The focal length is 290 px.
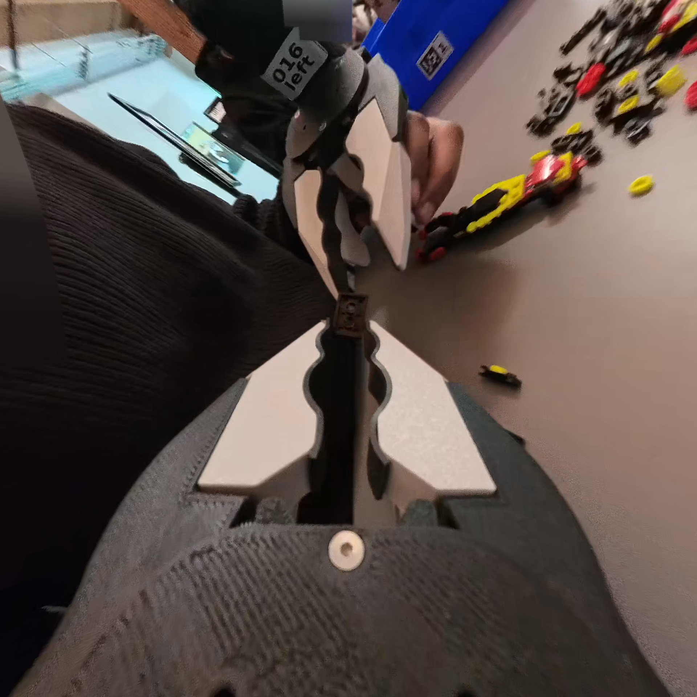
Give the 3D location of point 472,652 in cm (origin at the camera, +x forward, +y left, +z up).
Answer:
(4.0, -1.7, -4.1)

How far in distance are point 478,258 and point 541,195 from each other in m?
0.051

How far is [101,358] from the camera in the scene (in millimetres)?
183

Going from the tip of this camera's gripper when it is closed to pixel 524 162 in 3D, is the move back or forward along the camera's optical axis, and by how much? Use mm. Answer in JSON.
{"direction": "forward", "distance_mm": 65}

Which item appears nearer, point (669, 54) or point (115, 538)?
point (115, 538)

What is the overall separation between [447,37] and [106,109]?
4.928 metres

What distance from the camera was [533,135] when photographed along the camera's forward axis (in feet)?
0.727

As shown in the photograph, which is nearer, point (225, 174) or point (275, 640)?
point (275, 640)

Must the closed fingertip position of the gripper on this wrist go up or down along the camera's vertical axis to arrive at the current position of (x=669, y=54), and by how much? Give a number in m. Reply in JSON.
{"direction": "up", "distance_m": 0.148}

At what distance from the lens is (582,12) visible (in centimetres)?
23.6

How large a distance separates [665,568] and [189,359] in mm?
269

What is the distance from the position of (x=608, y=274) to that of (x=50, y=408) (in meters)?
0.297

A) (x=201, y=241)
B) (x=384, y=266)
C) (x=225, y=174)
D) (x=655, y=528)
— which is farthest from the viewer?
(x=225, y=174)

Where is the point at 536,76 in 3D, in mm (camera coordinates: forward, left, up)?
(250, -161, 233)

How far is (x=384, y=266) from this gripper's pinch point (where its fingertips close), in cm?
19.6

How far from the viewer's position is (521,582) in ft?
0.152

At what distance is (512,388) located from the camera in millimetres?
154

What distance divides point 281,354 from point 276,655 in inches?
3.12

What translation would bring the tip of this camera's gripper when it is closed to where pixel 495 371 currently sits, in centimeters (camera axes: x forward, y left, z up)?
(0.5, -8.0, -2.7)

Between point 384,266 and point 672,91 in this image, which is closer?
point 672,91

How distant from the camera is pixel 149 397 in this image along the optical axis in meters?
0.197

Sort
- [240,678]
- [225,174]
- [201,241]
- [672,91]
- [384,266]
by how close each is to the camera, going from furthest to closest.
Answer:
1. [225,174]
2. [384,266]
3. [201,241]
4. [672,91]
5. [240,678]

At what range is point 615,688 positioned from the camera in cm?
3.7

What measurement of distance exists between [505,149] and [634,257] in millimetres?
163

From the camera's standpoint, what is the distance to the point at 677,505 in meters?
0.094

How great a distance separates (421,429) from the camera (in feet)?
0.253

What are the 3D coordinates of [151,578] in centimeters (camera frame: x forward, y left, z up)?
(5.0, 3.3, -3.9)
